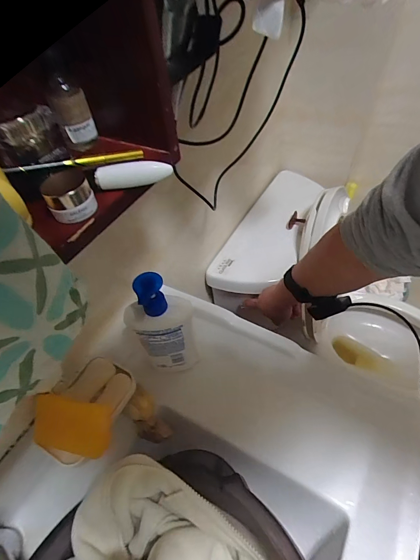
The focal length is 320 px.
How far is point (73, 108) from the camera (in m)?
0.299
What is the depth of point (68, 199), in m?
0.237
